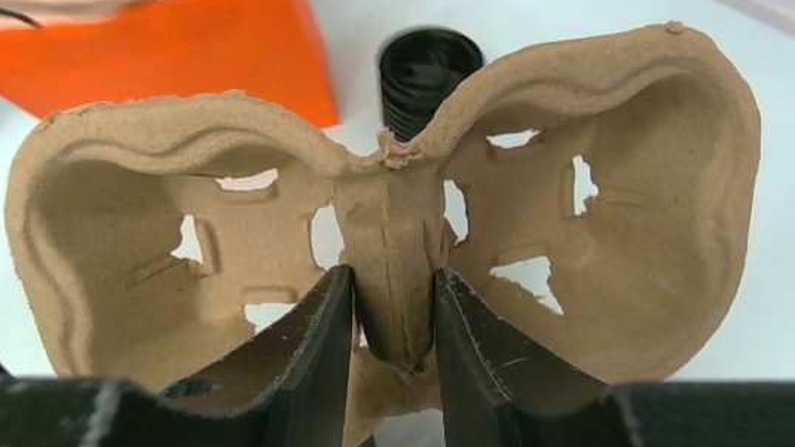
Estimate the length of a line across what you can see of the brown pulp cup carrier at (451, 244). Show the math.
True span ≈ 20.4 cm
Edges: (31, 304), (751, 202)
Apparent span = sqrt((751 - 31)^2 + (304 - 202)^2) = 727 px
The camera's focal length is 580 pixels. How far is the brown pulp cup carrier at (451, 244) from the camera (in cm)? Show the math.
Distance from the camera = focal length * true span / apparent span = 580 * 20.4 / 727 = 16.3 cm
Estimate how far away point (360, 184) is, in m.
0.136
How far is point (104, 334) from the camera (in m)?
0.172
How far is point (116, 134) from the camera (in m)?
0.145
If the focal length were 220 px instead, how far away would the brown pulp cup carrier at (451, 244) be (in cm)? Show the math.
Distance from the camera = focal length * true span / apparent span = 220 * 20.4 / 727 = 6.2 cm
